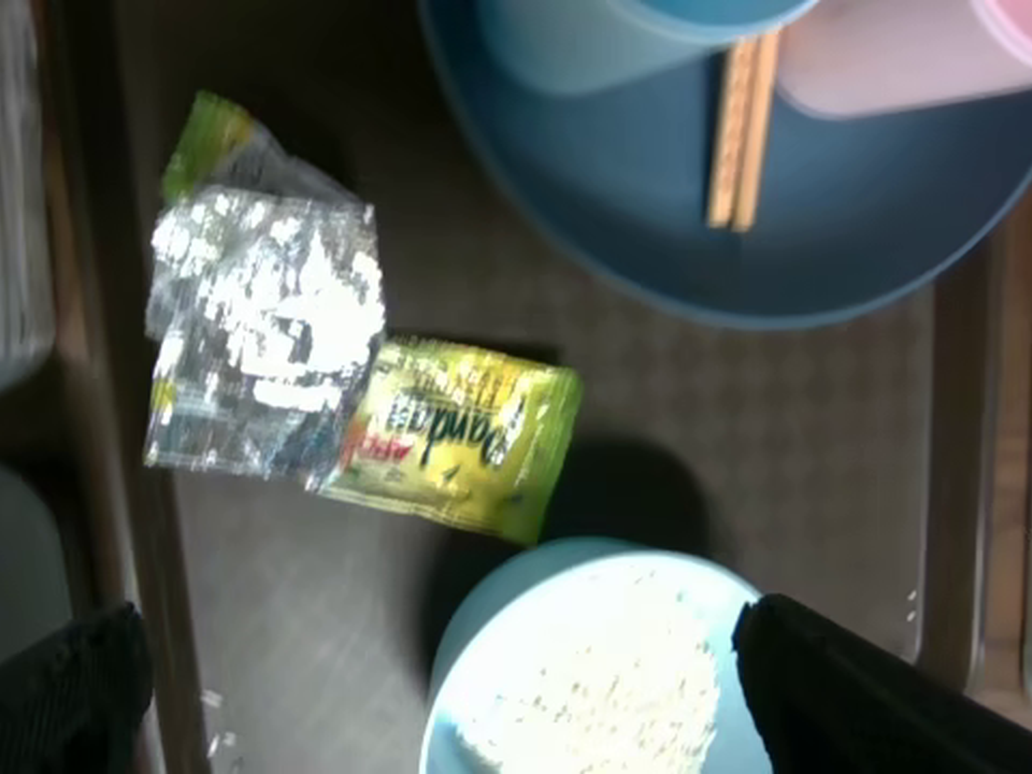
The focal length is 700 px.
(1) Measured side to side, is the foil wrapper at [265, 308] larger than 20 cm?
Solution: No
(2) Camera-to-foil wrapper at [265, 308] range?
Solution: ~19.3 cm
